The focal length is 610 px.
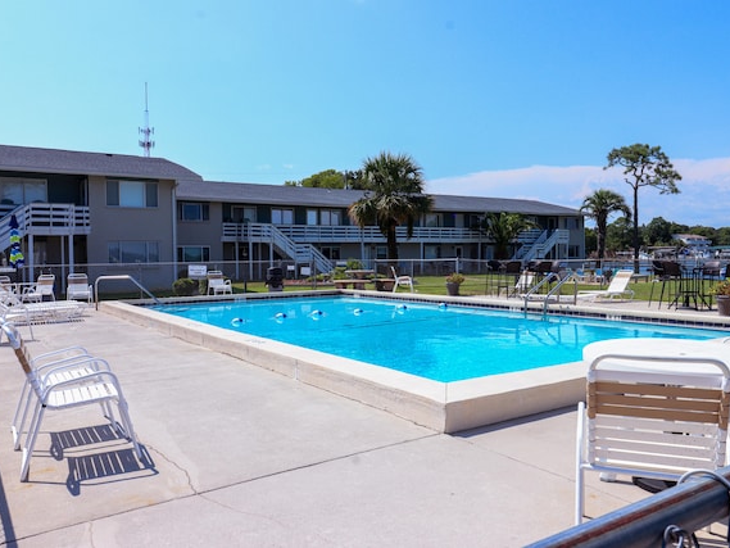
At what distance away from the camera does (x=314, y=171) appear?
7215cm

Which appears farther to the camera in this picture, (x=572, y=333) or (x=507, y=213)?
(x=507, y=213)

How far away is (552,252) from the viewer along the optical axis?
48.2 metres

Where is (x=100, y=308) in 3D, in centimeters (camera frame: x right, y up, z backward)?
(-730, -96, -1659)

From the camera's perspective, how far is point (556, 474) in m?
4.07

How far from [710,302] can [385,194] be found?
18.1 meters

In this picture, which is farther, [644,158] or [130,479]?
[644,158]

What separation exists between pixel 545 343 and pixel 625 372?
381 inches

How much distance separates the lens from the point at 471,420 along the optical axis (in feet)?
16.8

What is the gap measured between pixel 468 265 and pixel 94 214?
2094 centimetres

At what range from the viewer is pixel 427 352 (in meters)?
11.6

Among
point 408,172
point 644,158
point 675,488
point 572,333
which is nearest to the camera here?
point 675,488

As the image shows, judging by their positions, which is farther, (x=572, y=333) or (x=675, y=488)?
(x=572, y=333)

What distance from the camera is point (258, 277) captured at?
32.6 m

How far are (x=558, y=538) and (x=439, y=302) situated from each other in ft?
57.9

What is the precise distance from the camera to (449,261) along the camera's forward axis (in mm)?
28076

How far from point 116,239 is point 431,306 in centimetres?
1518

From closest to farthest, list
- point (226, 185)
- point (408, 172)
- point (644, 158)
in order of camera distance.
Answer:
point (408, 172)
point (226, 185)
point (644, 158)

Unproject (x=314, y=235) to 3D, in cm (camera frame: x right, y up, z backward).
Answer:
(-307, 236, -3698)

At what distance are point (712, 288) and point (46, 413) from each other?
55.2 feet

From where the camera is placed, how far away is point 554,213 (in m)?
49.9

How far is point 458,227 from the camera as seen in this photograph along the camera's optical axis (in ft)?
147

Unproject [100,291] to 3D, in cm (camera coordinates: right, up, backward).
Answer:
(-1087, -74, -2471)
